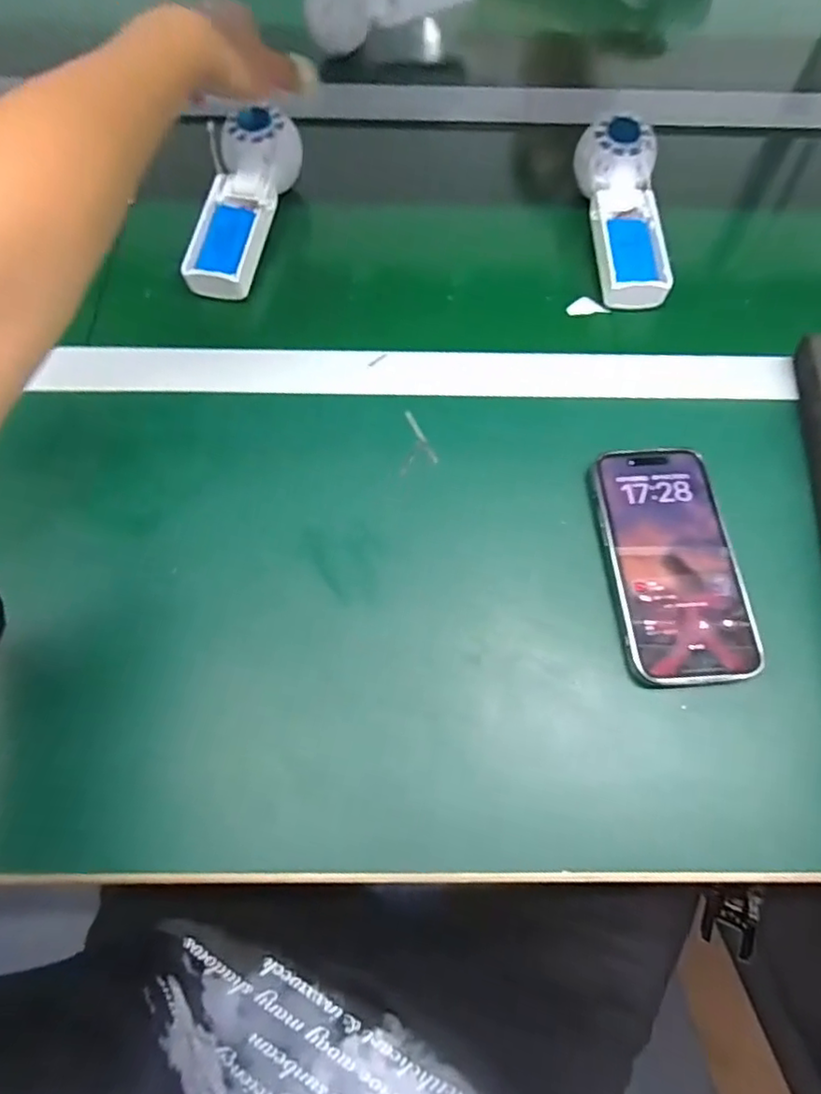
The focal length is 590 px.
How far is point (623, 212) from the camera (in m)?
0.460
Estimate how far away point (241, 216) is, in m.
0.451
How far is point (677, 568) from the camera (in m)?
0.353
